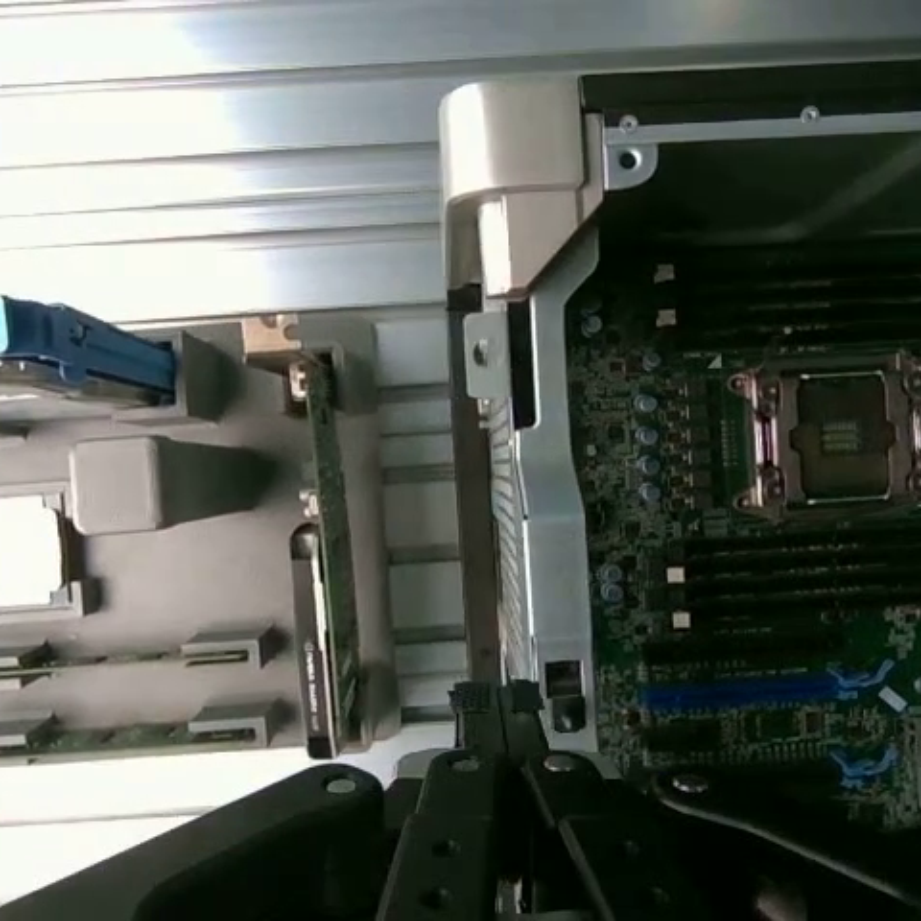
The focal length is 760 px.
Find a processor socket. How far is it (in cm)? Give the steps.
Position in the image: (839, 426)
Edges: (832, 359), (840, 514)
Apparent size = sqrt((840 - 832)^2 + (514 - 359)^2) = 155 px
Actual size ≈ 7.4 cm
Depth = focal length * actual size / apparent size = 760 * 7.4 / 155 = 36.3 cm
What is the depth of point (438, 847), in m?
0.085
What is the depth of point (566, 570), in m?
0.204
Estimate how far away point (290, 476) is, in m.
0.362
